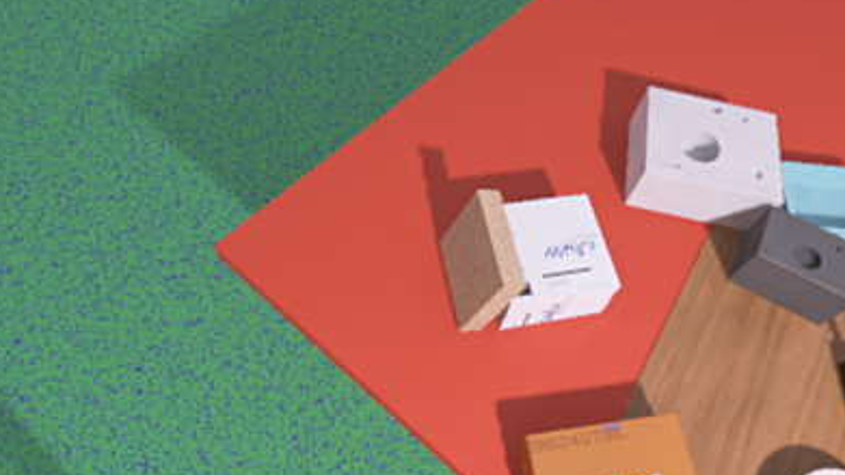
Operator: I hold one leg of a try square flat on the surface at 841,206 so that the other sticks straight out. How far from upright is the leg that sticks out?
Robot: 0°
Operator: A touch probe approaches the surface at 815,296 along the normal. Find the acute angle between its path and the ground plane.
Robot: 1°
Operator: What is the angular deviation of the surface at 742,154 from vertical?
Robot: 90°
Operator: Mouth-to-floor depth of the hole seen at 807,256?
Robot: 0.9 centimeters
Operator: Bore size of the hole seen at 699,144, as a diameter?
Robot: 4.6 centimeters
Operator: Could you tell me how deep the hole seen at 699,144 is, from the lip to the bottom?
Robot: 2.7 centimeters
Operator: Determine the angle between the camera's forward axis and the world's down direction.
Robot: 30°
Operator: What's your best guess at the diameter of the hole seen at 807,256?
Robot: 2.8 centimeters
